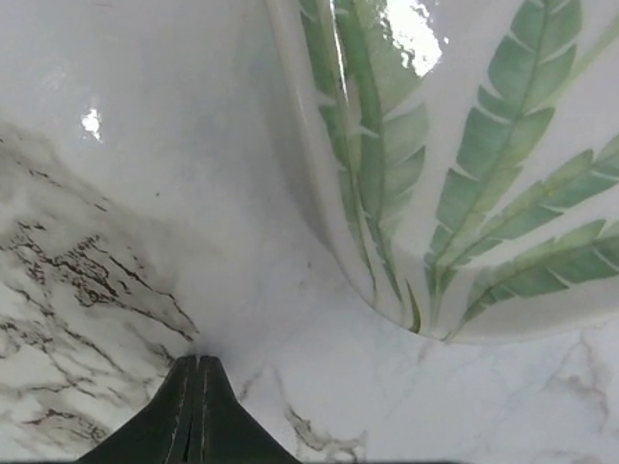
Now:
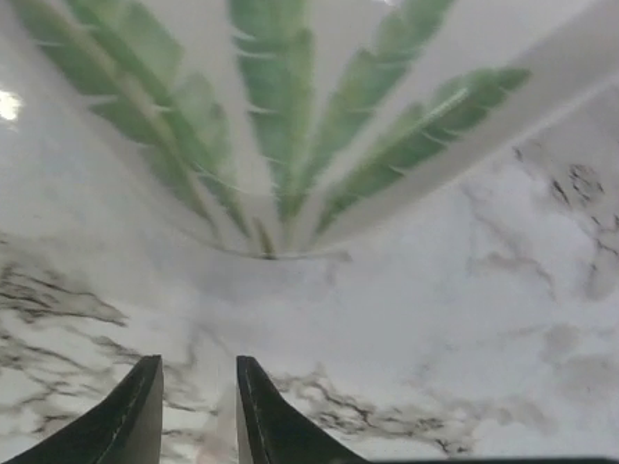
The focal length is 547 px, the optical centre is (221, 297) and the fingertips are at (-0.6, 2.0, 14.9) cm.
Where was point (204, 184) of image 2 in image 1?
[368, 226]
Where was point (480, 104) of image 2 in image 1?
out of view
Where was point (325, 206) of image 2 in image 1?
[473, 290]
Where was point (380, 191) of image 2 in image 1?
[538, 295]
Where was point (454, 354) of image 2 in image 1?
[489, 456]
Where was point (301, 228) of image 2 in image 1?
[448, 308]
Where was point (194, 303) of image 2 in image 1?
[277, 340]
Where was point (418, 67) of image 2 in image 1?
out of view
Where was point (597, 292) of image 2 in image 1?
out of view
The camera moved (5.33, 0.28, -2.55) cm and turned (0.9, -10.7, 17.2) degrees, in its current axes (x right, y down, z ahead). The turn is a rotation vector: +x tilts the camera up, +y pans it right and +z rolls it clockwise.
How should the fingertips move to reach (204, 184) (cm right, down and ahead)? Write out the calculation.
Same point in image 1: (368, 226)
Lens distortion: small
With the camera's turn undone = (368, 226) rotated by (-0.9, 10.7, -17.2) degrees = (453, 171)
Parallax in x = 453 − 204 = 249 px
Pixels from centre = 453 − 221 = 232 px
Depth = (focal length × move right − pixels from centre × move ahead) ÷ parallax = (547 × 5.33 − 232 × (-2.55)) ÷ 249 = (2915.51 − (-591.6)) ÷ 249 = 3507.11 ÷ 249 = 14.1 cm
Right of the camera = (x − centre x) × depth ÷ focal length = (204 − 221) × 14.1 ÷ 547 = -0.4 cm
Down from the camera = (y − centre y) × depth ÷ focal length = (184 − 297) × 14.1 ÷ 547 = -2.9 cm
From the fingertips = (right, down, depth) − fingertips = (-0.4, -2.9, 14.1) − (-0.6, 2.0, 14.9) = (0.2, -4.9, -0.8) cm
Between the fingers? no
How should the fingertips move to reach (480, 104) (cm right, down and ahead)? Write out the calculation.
Same point in image 1: out of view, so can't triangulate
Depth ≈ 13.1 cm
Right of the camera = (x − centre x) × depth ÷ focal length = (480 − 221) × 13.1 ÷ 547 = 6.2 cm
Down from the camera = (y − centre y) × depth ÷ focal length = (104 − 297) × 13.1 ÷ 547 = -4.6 cm
From the fingertips = (right, down, depth) − fingertips = (6.2, -4.6, 13.1) − (-0.6, 2.0, 14.9) = (6.8, -6.6, -1.8) cm
Between the fingers? no
